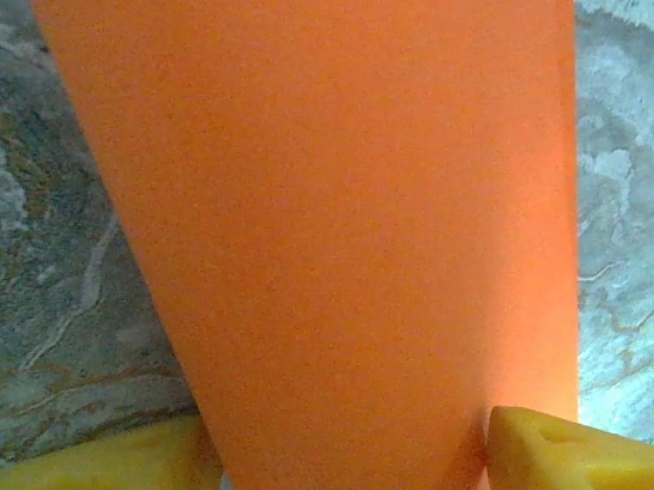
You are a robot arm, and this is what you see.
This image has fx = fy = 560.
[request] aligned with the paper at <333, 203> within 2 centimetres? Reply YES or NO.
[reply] NO
